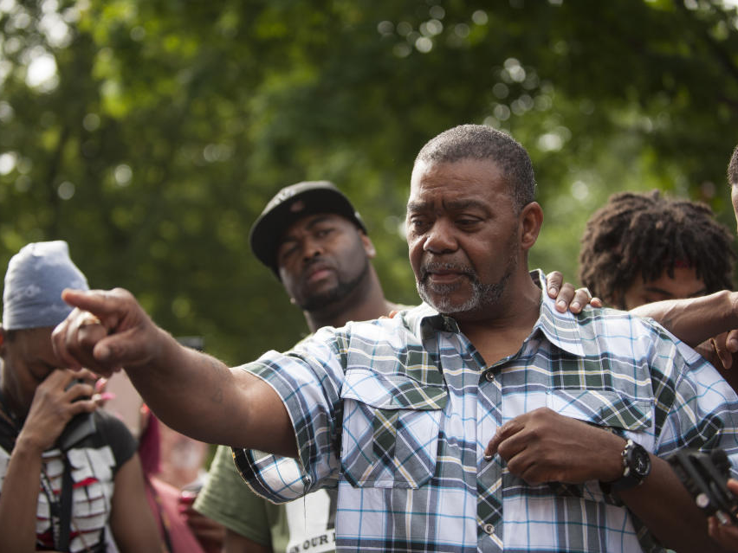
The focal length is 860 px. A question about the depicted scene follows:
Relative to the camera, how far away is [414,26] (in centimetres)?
805

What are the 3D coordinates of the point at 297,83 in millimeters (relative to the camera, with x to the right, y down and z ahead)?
(-784, -2118, 9415)

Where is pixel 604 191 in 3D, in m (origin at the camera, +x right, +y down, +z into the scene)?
(6.24, -2.25, 22.97)

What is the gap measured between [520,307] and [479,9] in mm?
5679

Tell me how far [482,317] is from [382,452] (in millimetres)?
570

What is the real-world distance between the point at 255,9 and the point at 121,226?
28.6ft

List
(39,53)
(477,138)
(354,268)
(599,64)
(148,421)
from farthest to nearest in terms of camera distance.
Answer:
(39,53), (599,64), (148,421), (354,268), (477,138)

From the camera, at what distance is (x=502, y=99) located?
8.37 metres

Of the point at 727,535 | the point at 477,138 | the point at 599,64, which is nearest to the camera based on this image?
the point at 727,535

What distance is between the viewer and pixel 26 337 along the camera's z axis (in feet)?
11.9

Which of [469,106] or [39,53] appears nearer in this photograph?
[469,106]

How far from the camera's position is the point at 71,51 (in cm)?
1569

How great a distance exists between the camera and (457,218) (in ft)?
8.60

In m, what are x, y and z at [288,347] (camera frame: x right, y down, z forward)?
(-1.48, 1.31, 15.85)

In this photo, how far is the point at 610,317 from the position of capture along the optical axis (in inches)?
107

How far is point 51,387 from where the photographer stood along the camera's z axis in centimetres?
356

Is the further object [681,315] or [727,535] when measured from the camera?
[681,315]

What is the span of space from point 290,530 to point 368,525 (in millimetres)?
1124

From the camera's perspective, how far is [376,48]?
26.8ft

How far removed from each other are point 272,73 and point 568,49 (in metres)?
3.58

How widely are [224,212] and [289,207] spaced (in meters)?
13.1

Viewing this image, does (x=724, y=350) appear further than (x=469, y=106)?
No

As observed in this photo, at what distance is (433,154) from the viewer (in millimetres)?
2694
